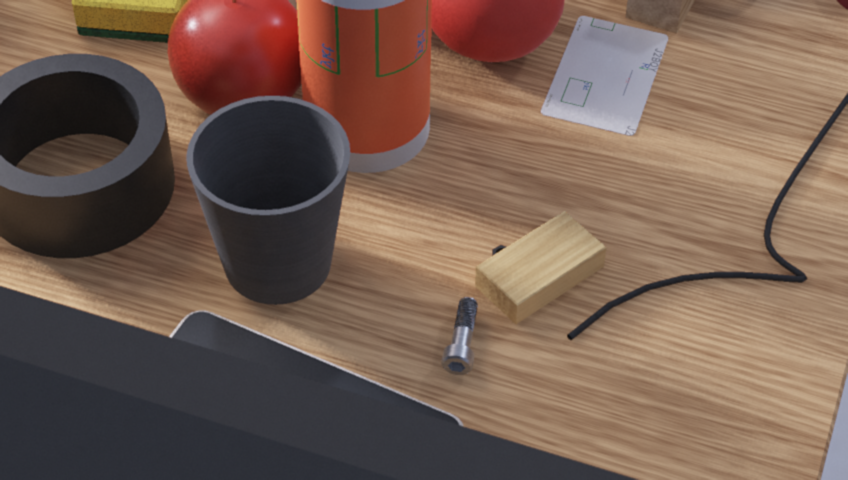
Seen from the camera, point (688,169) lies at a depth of thirty-seven inches.
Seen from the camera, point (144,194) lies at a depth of thirty-five inches.
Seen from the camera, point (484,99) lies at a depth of thirty-nine inches.
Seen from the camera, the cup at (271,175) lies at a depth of thirty-five inches.
